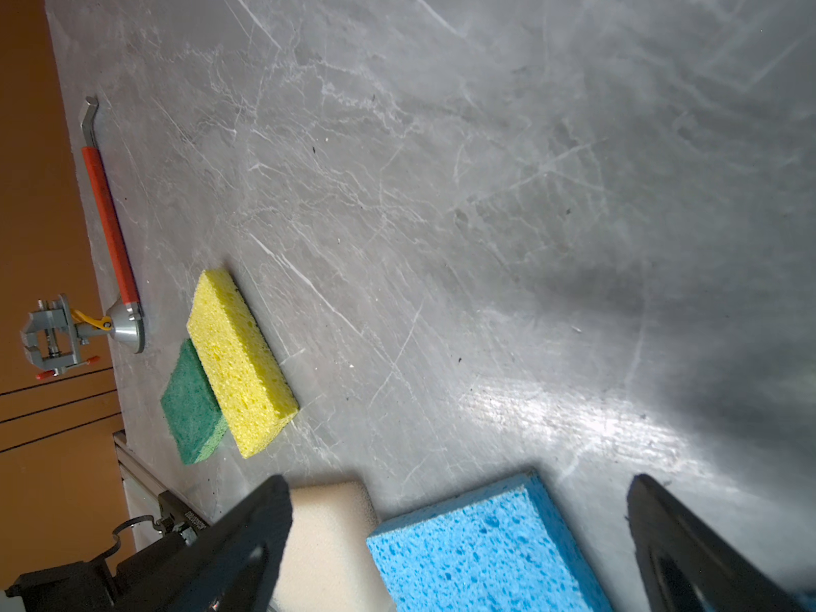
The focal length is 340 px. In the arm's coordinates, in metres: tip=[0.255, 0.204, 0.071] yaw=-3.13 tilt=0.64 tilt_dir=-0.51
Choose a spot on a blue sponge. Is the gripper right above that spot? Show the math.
Blue sponge: pixel (483, 551)
Spot straight below the gripper: (540, 406)
Gap right in the picture ~ -0.019 m
Gap up in the picture ~ -0.065 m
Picture right, in the arm's axes = (cos(yaw), sin(yaw)) = (cos(-3.13), sin(-3.13)) = (-1.000, -0.012)
Picture up, in the arm's axes = (-sin(yaw), cos(yaw)) = (0.012, -1.000)
Move = gap right * picture right + gap up * picture up = -0.019 * (-1.000, -0.012) + (-0.065) * (0.012, -1.000) = (0.018, 0.065) m
Target = tip + move = (0.255, 0.204) + (0.018, 0.065) = (0.273, 0.269) m
Length of the move = sqrt(0.018**2 + 0.065**2) = 0.067 m
Lined up (within 0.02 m)? 0.067 >= 0.02, so no
